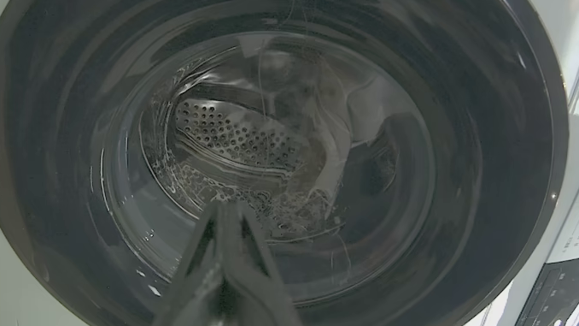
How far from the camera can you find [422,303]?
42.1 cm

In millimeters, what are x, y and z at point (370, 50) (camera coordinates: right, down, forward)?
(56, -80, 321)

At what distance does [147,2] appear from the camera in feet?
0.945

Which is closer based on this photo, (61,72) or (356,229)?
(61,72)

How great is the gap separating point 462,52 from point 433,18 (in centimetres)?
3.2

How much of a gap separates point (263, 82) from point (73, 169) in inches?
7.45

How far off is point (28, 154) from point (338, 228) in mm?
309

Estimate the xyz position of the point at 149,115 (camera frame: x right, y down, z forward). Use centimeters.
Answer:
(-12.6, -4.4, 37.0)

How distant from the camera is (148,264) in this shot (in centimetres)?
42.6

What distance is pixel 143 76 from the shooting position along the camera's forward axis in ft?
1.098

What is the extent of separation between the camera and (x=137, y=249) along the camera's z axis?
42.0cm

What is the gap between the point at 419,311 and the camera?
425 mm

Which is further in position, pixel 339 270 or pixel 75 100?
pixel 339 270

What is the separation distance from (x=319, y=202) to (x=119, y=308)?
0.792 ft

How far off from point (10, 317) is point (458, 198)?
0.534 meters

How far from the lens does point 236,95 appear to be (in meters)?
0.378

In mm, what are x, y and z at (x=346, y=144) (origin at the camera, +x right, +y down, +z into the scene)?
(51, -17, 406)

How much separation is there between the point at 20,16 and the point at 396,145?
311 millimetres

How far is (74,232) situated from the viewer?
1.251 feet

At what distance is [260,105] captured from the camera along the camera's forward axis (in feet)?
1.280
